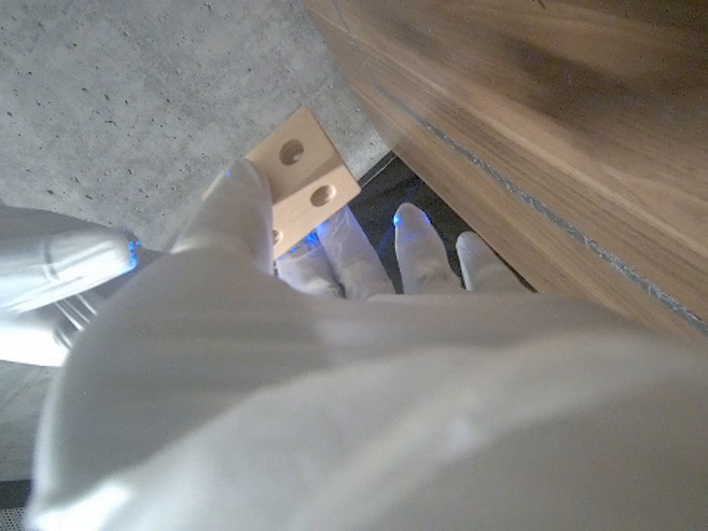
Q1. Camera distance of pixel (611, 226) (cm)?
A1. Maybe 23.1 cm.

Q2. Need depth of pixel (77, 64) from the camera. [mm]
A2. 578 mm, roughly.

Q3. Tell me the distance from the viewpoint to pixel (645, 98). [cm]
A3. I'd say 14.6 cm.

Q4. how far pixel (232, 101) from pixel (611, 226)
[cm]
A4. About 70.1 cm.

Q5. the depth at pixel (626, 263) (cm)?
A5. It's roughly 24.3 cm from the lens.

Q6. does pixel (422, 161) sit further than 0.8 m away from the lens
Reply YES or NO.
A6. NO

